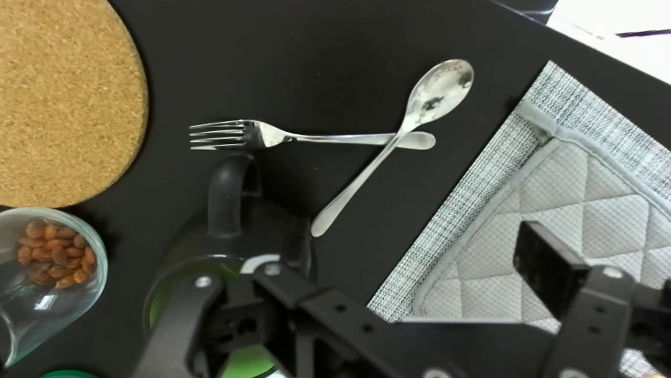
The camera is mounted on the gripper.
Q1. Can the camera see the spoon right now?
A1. Yes

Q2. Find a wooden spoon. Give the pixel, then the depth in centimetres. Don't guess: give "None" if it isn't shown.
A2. None

